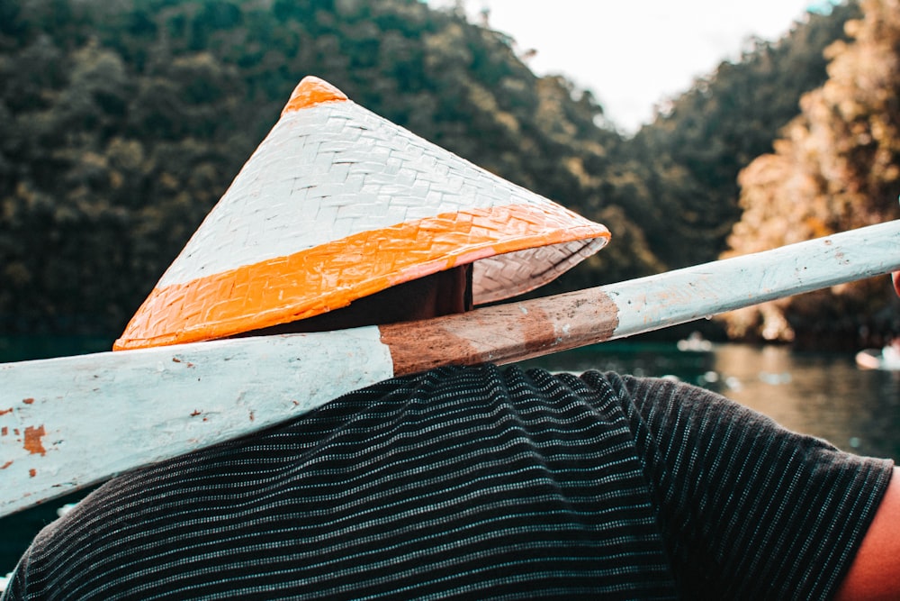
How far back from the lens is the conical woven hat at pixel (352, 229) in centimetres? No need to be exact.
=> Roughly 85 centimetres
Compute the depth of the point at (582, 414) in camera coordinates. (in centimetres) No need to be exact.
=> Roughly 77 centimetres
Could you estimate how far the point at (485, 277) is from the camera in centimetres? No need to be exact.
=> Roughly 116 centimetres
